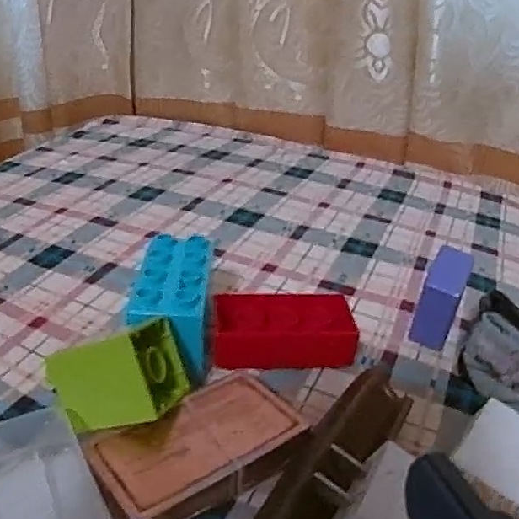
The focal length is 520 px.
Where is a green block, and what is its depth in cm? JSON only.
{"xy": [127, 379], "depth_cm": 17.1}
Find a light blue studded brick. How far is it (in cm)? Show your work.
Location: (169, 287)
Opposite edges: (126, 304), (206, 309)
Apparent size = √((206 - 126)² + (309 - 304)²) = 80 px
Actual size ≈ 3.2 cm
Distance from the camera = focal length · actual size / apparent size = 520 · 3.2 / 80 = 20.8 cm
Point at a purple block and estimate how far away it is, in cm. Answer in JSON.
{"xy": [446, 280], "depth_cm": 22.1}
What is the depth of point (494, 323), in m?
0.205
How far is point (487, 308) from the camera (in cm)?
21.6
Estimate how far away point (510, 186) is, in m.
0.398
